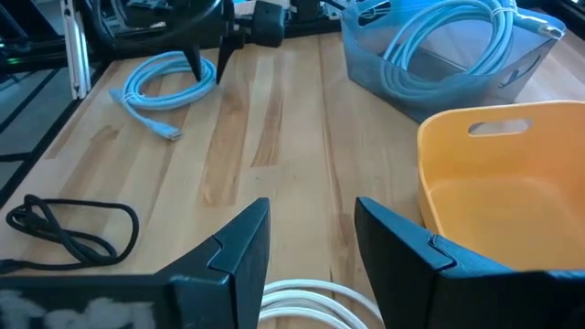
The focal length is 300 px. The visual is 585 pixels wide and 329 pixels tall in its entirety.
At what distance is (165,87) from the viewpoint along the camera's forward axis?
452mm

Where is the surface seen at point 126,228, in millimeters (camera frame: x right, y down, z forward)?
(-162, 65, 291)

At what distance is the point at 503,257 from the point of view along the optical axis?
22.6cm

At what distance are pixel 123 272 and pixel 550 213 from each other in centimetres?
36.6

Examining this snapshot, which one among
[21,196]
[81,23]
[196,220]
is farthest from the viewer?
[81,23]

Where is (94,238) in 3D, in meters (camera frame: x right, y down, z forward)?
(-0.188, 0.072, 0.281)

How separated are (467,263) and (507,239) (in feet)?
0.728

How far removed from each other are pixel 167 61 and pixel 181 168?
0.229 meters

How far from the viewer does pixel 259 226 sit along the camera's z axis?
0.081 meters

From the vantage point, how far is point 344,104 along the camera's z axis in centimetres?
37.2

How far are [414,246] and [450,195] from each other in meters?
0.226

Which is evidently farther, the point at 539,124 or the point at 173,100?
the point at 173,100

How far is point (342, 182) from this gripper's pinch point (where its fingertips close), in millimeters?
189

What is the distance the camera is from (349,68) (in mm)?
386

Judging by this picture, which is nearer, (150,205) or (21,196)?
(150,205)

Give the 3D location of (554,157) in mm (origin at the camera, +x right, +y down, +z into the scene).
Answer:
(216, -4, 242)

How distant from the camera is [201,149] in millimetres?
351

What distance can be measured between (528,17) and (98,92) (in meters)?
0.562

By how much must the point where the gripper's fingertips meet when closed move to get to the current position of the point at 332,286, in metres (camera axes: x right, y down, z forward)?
(0.020, 0.076, 0.117)

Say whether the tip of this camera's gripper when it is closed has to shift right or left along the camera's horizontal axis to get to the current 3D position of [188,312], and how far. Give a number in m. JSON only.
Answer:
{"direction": "left", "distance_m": 0.024}

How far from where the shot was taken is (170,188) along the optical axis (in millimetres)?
317

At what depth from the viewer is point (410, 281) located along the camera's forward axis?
68 mm

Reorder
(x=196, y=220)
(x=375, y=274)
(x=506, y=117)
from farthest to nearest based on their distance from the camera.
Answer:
1. (x=196, y=220)
2. (x=506, y=117)
3. (x=375, y=274)

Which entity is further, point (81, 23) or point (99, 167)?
point (81, 23)

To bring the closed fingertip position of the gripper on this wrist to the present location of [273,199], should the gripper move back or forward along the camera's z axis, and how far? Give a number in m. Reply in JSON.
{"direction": "forward", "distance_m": 0.182}

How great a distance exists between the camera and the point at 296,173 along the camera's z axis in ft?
1.016

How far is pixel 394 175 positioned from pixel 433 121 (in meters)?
0.081
